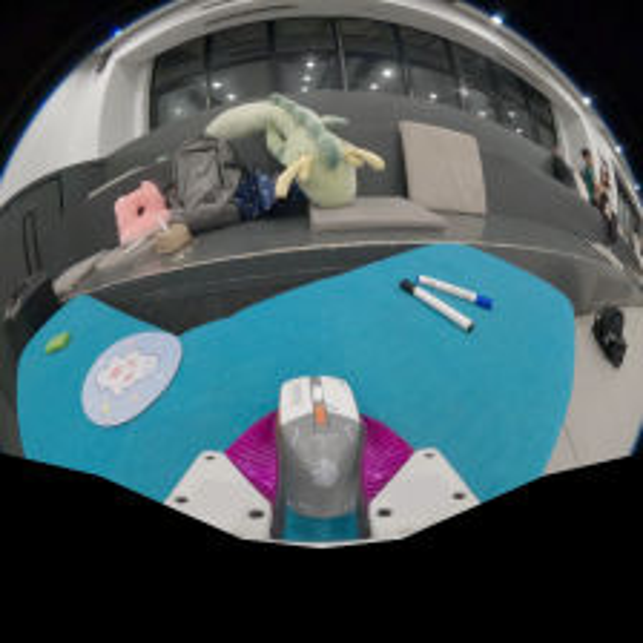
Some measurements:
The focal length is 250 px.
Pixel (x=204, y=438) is 0.0 cm above the work surface.
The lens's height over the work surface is 20.4 cm.
